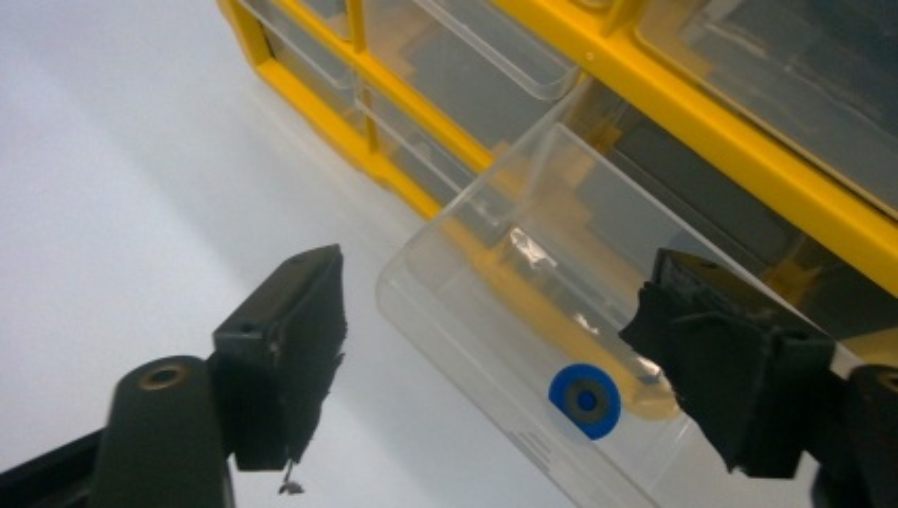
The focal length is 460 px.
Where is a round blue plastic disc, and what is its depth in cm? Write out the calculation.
Location: (585, 394)
Edge pixels: (561, 370), (615, 424)
Apparent size = sqrt((615 - 561)^2 + (424 - 370)^2) = 76 px
Actual size: about 2.9 cm
Depth = focal length * actual size / apparent size = 460 * 2.9 / 76 = 17.6 cm
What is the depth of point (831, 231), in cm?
12.1
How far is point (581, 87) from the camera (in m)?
0.15
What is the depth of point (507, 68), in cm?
15.7
